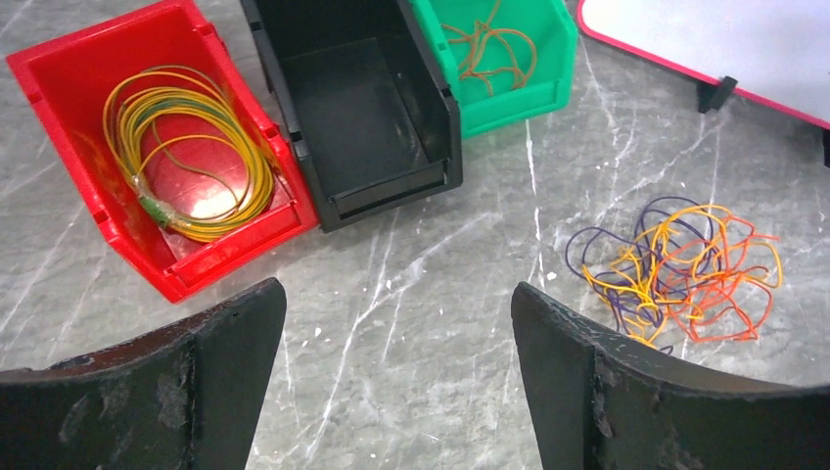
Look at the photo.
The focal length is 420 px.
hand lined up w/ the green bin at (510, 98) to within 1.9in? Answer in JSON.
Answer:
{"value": false}
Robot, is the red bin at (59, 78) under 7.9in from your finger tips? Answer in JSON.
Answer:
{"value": false}
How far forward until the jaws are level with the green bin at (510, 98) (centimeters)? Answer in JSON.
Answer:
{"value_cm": 23.6}
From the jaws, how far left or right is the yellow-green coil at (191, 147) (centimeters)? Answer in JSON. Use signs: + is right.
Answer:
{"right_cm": -17.8}
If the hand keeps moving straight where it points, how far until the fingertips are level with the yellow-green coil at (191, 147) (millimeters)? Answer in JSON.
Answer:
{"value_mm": 192}
